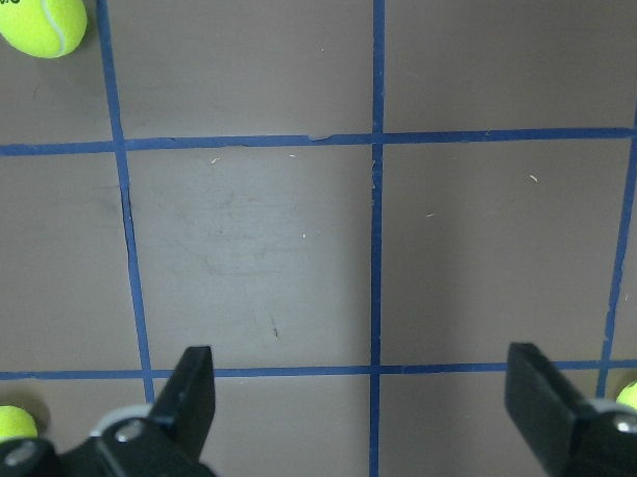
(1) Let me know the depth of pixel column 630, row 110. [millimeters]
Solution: That's 438 mm.
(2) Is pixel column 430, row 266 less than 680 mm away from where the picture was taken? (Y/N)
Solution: Y
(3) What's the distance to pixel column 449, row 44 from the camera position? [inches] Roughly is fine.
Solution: Its depth is about 17 in.
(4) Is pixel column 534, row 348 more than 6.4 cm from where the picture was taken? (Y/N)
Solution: Y
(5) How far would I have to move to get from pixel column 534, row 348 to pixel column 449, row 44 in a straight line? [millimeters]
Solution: Straight line: 356 mm.
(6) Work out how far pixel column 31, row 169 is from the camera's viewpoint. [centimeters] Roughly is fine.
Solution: 46 cm.
